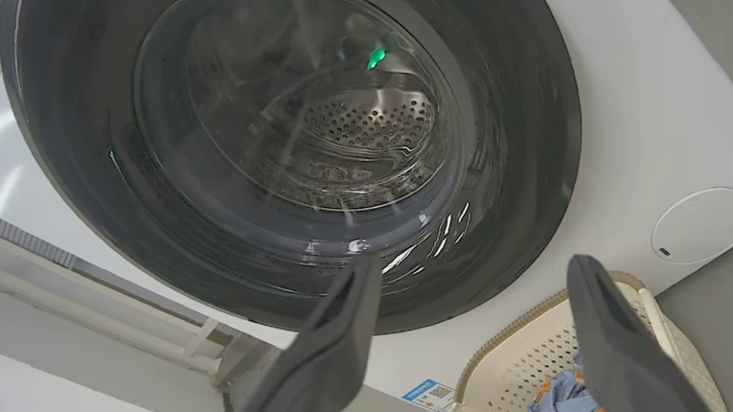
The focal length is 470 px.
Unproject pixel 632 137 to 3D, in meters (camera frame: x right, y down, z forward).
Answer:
(0.236, -0.061, 0.391)

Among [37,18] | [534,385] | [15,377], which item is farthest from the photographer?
[15,377]

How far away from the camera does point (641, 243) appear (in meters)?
0.467

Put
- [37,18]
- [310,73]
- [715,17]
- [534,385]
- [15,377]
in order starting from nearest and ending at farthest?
[37,18]
[310,73]
[534,385]
[715,17]
[15,377]

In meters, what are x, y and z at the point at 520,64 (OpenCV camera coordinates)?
(0.109, -0.102, 0.327)

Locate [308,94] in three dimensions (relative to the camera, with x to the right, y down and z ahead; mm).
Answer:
(-55, -105, 464)

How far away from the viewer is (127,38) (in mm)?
401

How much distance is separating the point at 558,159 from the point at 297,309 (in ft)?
1.048

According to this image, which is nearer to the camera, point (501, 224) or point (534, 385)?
point (501, 224)

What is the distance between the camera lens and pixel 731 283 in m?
0.461

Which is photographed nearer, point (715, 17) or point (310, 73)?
point (310, 73)

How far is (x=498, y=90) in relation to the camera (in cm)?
35.4

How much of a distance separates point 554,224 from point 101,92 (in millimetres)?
395

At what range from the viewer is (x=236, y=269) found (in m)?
0.528

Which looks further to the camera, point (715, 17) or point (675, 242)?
point (715, 17)

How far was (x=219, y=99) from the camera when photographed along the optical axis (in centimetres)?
46.8

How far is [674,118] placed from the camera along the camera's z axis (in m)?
0.375

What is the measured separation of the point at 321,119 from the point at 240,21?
0.115 meters

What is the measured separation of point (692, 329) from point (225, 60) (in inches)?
21.58

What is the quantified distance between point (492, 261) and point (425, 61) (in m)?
0.195

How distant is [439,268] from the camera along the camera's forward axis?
0.470m

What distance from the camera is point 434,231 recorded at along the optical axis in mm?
465

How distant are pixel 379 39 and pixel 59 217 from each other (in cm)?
36.2
